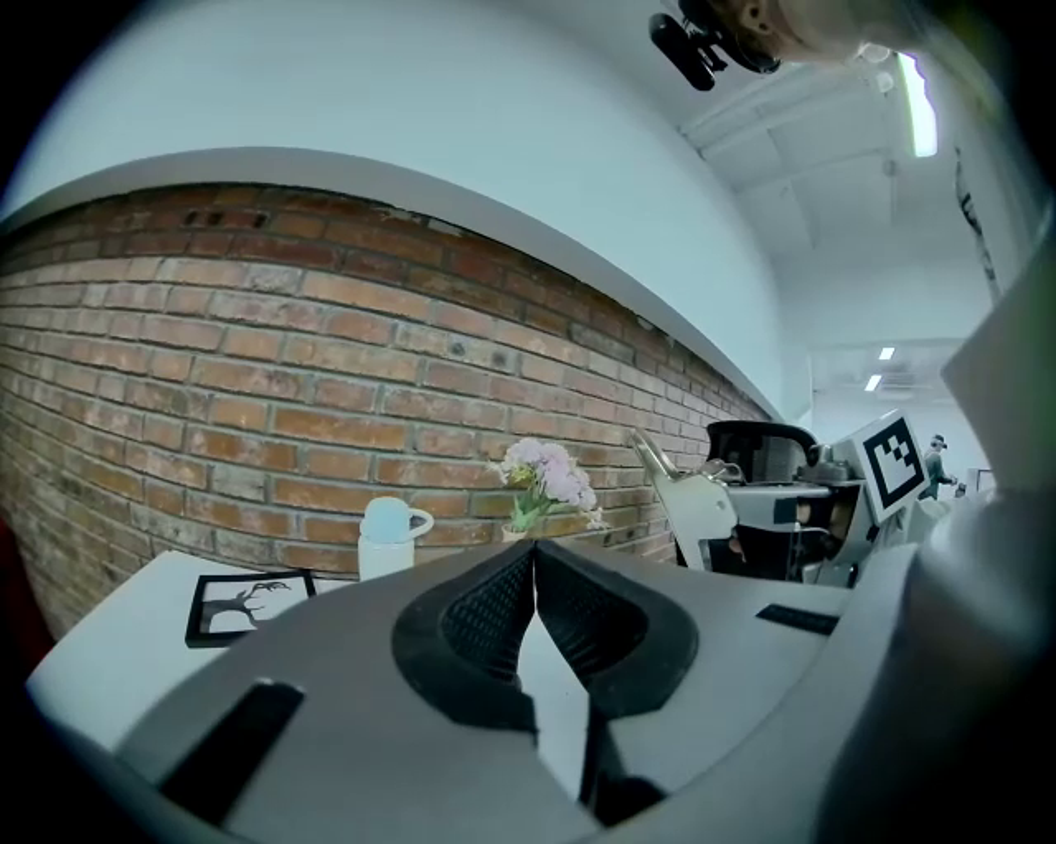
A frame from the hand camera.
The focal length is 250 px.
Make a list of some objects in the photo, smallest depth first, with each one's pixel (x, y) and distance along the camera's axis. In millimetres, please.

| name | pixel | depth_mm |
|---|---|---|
| white bottle | [386, 539] | 298 |
| pink flower bouquet | [551, 482] | 376 |

